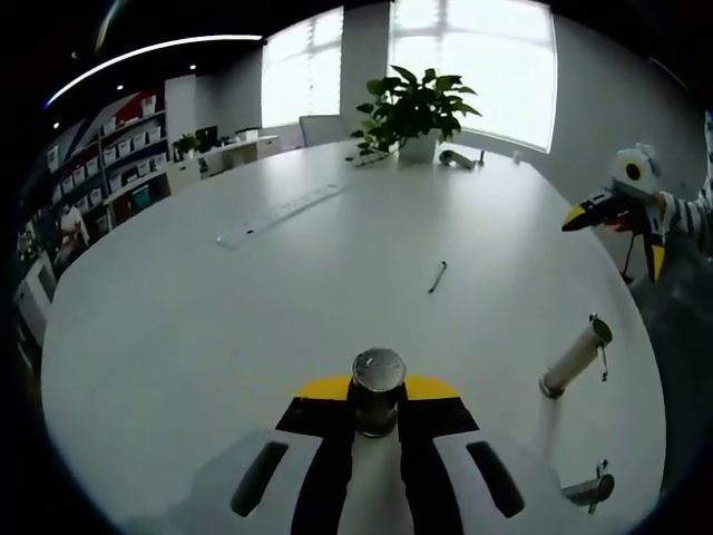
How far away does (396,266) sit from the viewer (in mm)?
247

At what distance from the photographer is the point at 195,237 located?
29.7 centimetres

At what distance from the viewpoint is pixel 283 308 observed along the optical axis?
19.4 centimetres

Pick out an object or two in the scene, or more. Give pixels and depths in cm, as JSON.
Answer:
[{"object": "bare metal pin", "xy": [379, 378], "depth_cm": 8.3}]

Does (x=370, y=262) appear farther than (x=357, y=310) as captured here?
Yes

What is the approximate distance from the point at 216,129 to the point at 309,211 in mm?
3443

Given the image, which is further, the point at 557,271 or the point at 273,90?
the point at 273,90

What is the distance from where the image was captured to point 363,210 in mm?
368

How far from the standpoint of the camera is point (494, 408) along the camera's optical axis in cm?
12.4

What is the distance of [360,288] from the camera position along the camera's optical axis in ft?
0.72

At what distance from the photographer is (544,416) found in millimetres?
111

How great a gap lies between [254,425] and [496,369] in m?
0.17

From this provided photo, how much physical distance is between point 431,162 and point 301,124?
38.76 inches

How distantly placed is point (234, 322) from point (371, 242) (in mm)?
180

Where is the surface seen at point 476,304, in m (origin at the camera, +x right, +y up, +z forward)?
(0.097, -0.029, 0.204)

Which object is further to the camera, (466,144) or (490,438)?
(466,144)

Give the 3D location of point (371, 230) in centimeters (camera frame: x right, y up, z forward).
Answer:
(-0.1, 5.8, 31.2)

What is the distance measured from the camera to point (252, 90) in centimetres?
279.5
